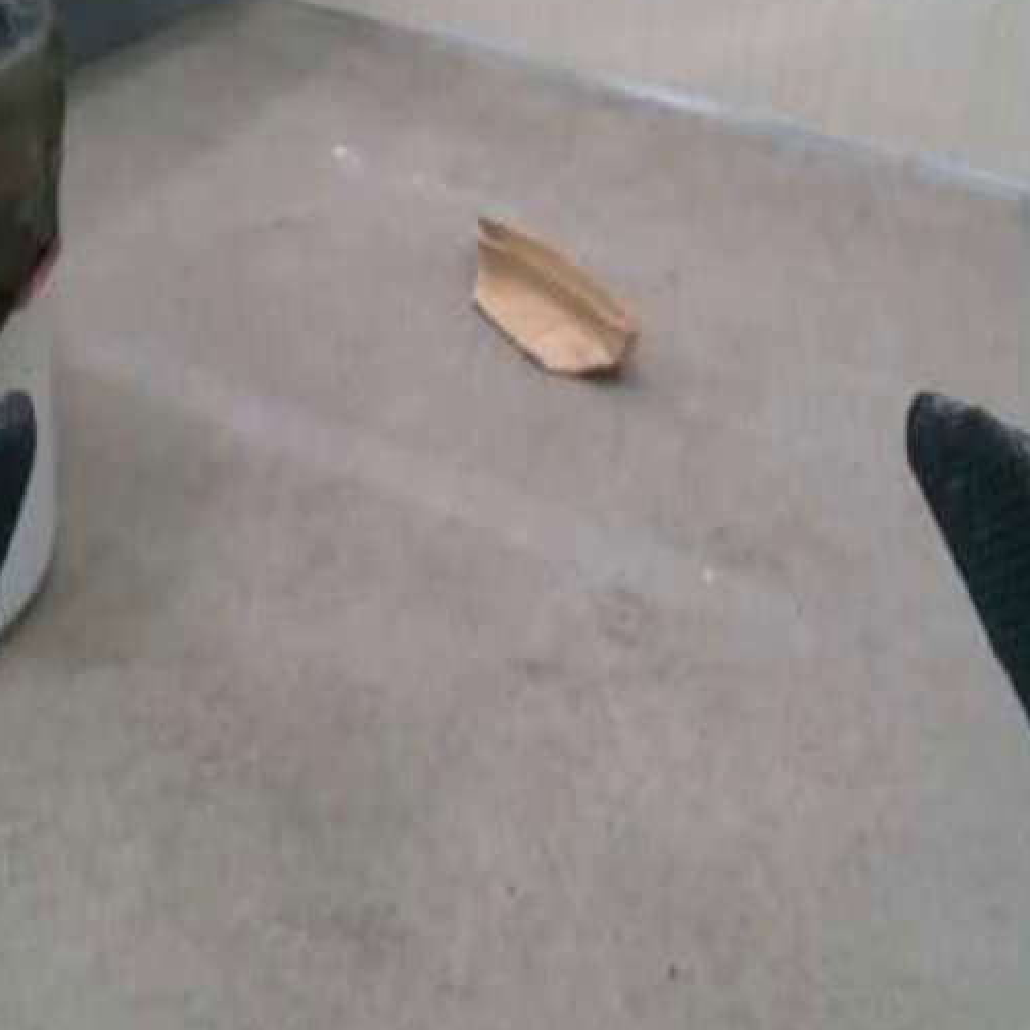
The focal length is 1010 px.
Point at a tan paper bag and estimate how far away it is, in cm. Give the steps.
Pixel: (550, 299)
Edges: (512, 342), (577, 263)
Span in the image = sqrt((577 - 512)^2 + (342 - 263)^2) = 102 px
Actual span: about 8.6 cm
Distance from the camera = focal length * actual span / span in the image = 1010 * 8.6 / 102 = 85.2 cm
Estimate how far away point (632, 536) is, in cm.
65.7
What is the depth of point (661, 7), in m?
1.372
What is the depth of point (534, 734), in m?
0.524
